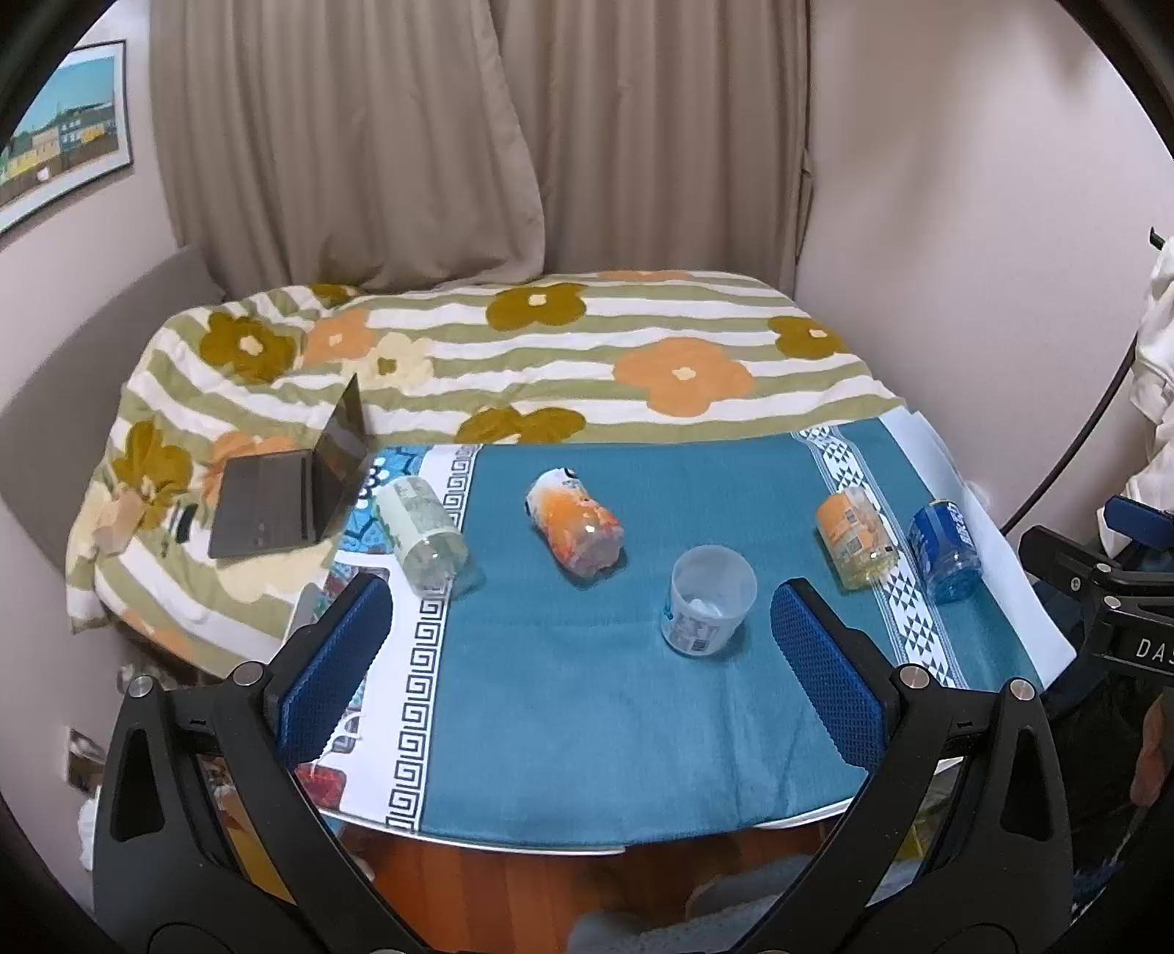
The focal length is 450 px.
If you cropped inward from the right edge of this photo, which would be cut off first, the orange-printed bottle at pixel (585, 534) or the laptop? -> the orange-printed bottle
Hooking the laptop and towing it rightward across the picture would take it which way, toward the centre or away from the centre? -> toward the centre
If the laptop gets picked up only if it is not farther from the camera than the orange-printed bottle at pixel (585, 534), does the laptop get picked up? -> no
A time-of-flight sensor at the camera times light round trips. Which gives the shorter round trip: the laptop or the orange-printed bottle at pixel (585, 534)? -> the orange-printed bottle
